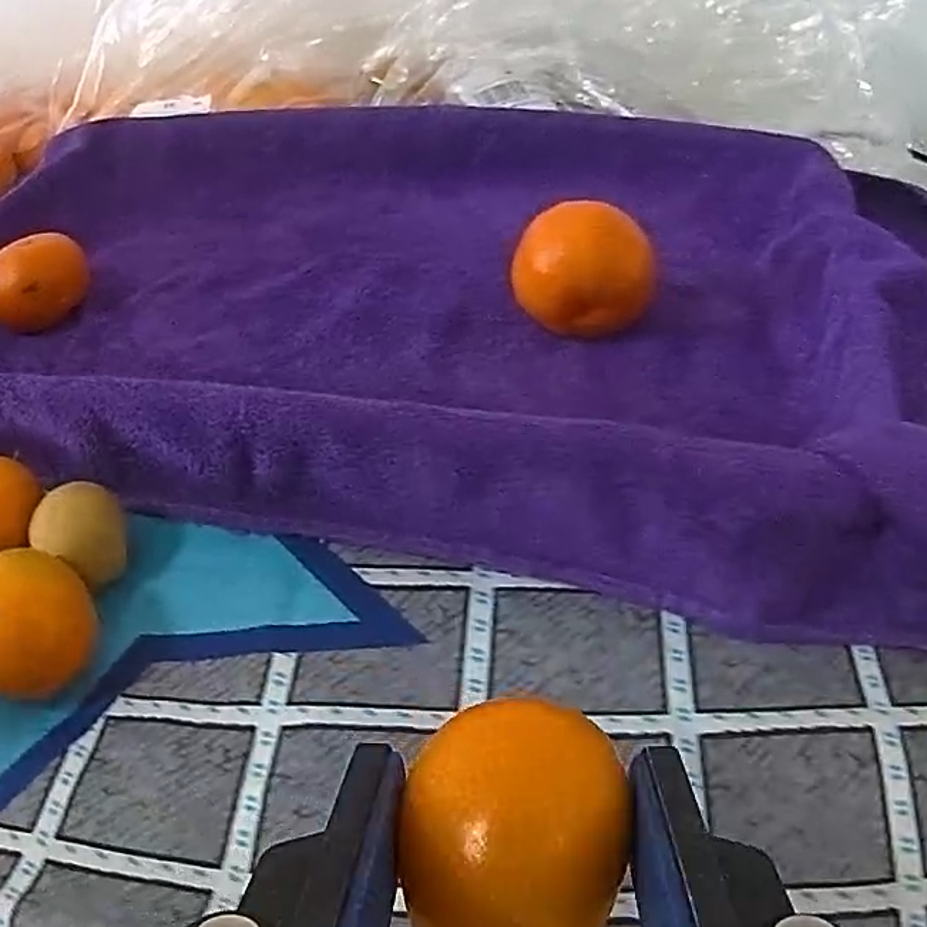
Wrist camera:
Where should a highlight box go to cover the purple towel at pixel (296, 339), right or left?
Left

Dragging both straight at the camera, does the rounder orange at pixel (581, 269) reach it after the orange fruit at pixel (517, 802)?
Yes

